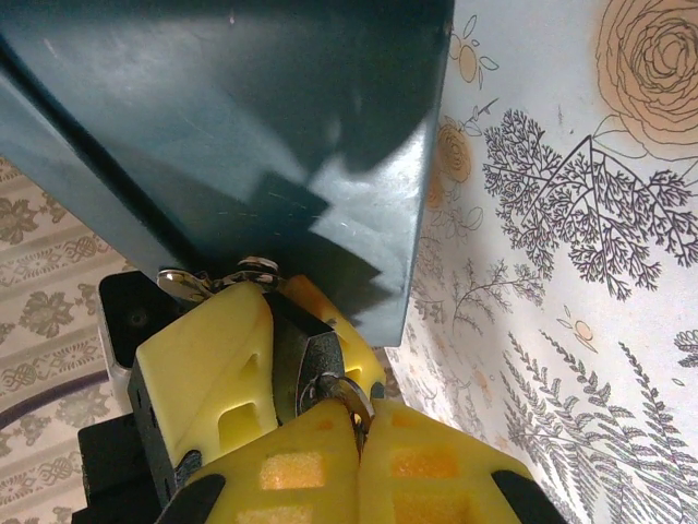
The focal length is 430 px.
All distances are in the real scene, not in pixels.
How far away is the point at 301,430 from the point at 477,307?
0.551 feet

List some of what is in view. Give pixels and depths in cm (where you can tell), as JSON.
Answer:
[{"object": "blue swirl-painted box", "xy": [252, 121]}, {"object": "small metal key", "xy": [347, 401], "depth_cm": 8.8}, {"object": "tiny dark padlock", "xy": [317, 366], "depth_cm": 9.2}]

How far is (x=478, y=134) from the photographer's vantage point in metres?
0.16

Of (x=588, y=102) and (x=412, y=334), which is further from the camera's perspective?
(x=412, y=334)

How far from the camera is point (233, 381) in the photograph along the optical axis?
93 millimetres

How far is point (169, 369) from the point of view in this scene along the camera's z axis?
101 mm

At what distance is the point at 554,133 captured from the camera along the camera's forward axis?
4.89 inches

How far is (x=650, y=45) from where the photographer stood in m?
0.09

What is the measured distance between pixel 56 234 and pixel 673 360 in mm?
717

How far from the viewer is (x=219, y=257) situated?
0.339ft

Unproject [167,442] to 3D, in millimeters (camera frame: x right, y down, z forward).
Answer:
(-40, 39, 92)

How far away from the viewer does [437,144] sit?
20.0 cm

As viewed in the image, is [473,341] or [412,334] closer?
[473,341]

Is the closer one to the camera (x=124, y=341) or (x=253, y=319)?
(x=253, y=319)

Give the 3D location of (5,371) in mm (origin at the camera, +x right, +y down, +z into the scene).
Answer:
(-486, 154, 590)

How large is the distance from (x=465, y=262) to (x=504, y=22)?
119mm

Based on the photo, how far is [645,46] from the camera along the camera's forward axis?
0.09 metres

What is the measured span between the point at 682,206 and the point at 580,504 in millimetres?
164
